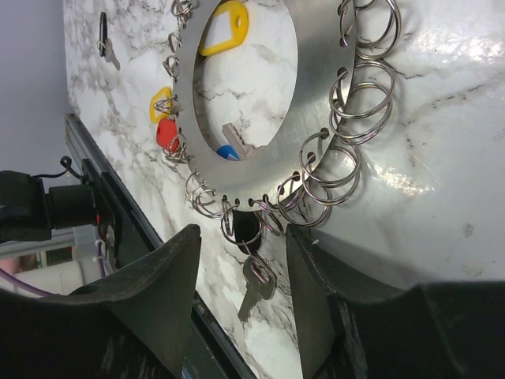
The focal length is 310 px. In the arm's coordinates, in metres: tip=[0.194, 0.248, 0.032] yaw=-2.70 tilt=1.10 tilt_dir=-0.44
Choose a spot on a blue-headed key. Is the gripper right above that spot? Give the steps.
Blue-headed key: pixel (227, 152)
Going straight down, the gripper lands at: (272, 226)
Offset right in the picture ≈ -0.036 m
Offset up in the picture ≈ 0.038 m
Picture right, in the arm's axes = (cos(yaw), sin(yaw)) = (cos(-2.70), sin(-2.70)) = (-0.904, -0.427)
Picture up, in the arm's axes = (-sin(yaw), cos(yaw)) = (0.427, -0.904)
Move = offset right × picture right + offset up × picture up = -0.036 × (-0.904, -0.427) + 0.038 × (0.427, -0.904) = (0.049, -0.019) m
Target = tip + move = (0.194, 0.248) + (0.049, -0.019) = (0.243, 0.229) m
Length of the move = √(0.049² + (-0.019)²) = 0.053 m
Lined up (within 0.02 m)? 0.053 ≥ 0.02, so no
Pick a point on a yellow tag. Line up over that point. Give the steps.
Yellow tag: pixel (222, 26)
Going straight down, the gripper lands at: (272, 226)
Offset right in the picture ≈ -0.038 m
Offset up in the picture ≈ 0.110 m
Picture right, in the arm's axes = (cos(yaw), sin(yaw)) = (cos(-2.70), sin(-2.70)) = (-0.904, -0.427)
Picture up, in the arm's axes = (-sin(yaw), cos(yaw)) = (0.427, -0.904)
Move = offset right × picture right + offset up × picture up = -0.038 × (-0.904, -0.427) + 0.110 × (0.427, -0.904) = (0.081, -0.083) m
Target = tip + move = (0.194, 0.248) + (0.081, -0.083) = (0.275, 0.165) m
Length of the move = √(0.081² + (-0.083)²) = 0.116 m
Already lined up (within 0.02 m)? 0.116 ≥ 0.02, so no
